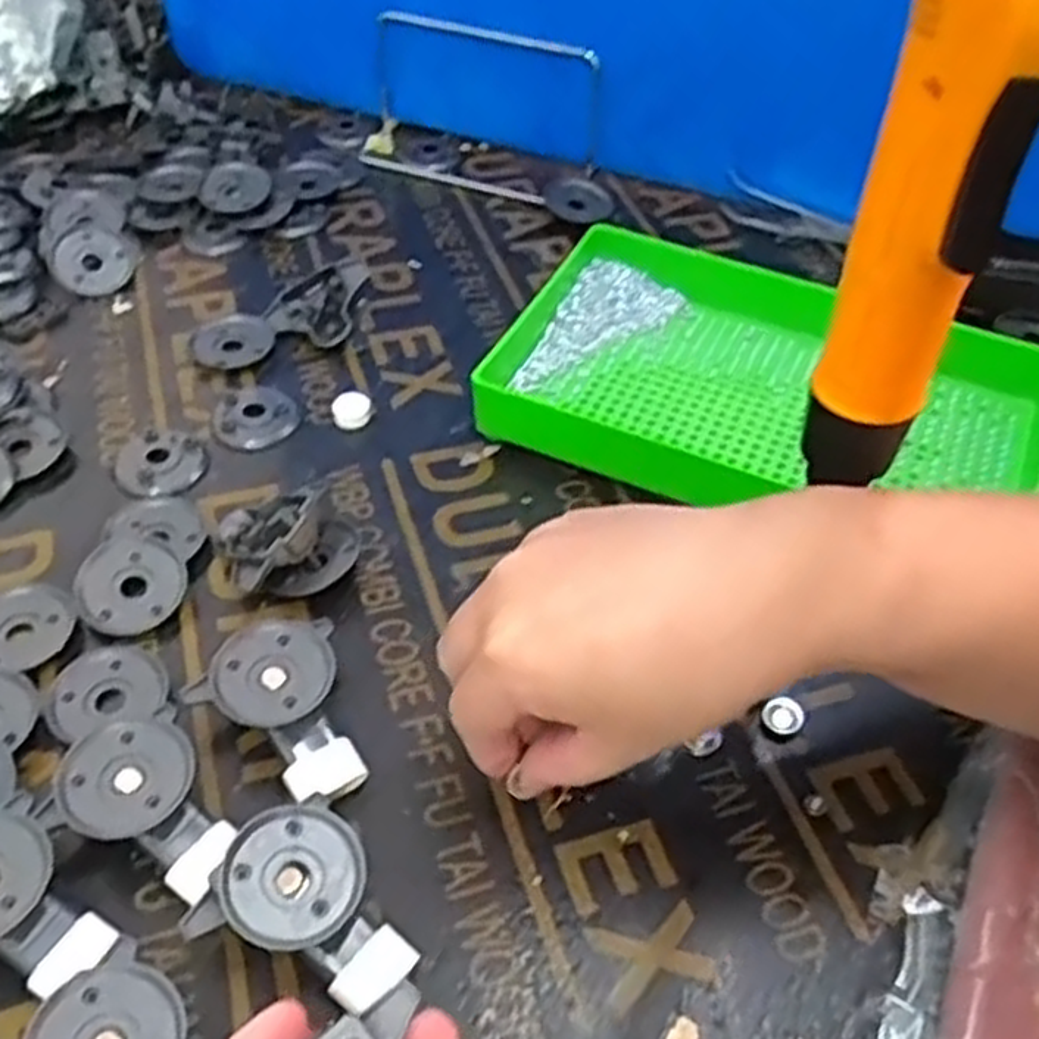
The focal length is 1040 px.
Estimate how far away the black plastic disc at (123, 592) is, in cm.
42.3
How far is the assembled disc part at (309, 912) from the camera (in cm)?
32.6
